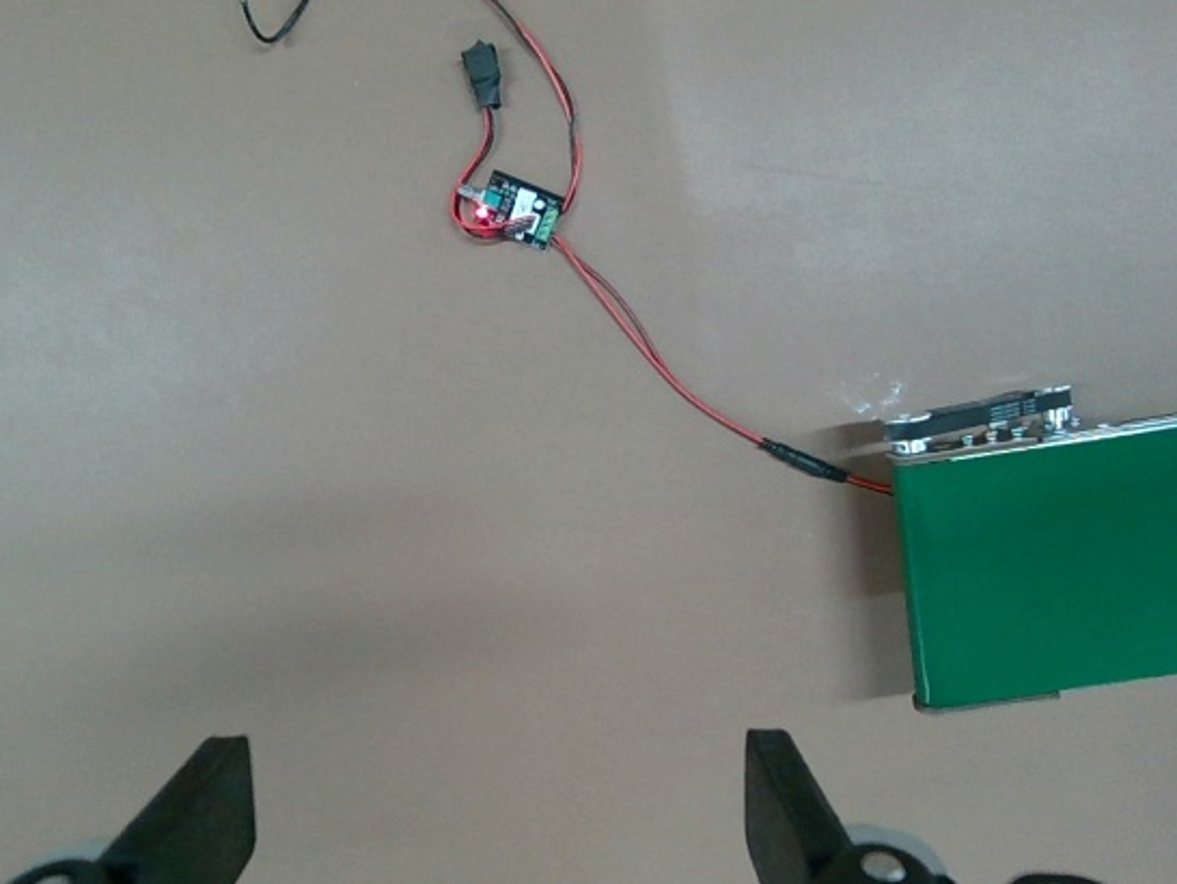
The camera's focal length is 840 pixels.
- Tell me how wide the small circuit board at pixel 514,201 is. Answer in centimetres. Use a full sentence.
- To fit around the small circuit board at pixel 514,201, the fingers should spread 3.2 cm.
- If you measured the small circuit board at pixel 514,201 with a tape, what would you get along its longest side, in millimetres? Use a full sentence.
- The physical length of the small circuit board at pixel 514,201 comes to roughly 51 mm.
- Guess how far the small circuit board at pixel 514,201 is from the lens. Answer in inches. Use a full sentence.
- The distance from the camera to the small circuit board at pixel 514,201 is 20.6 in.
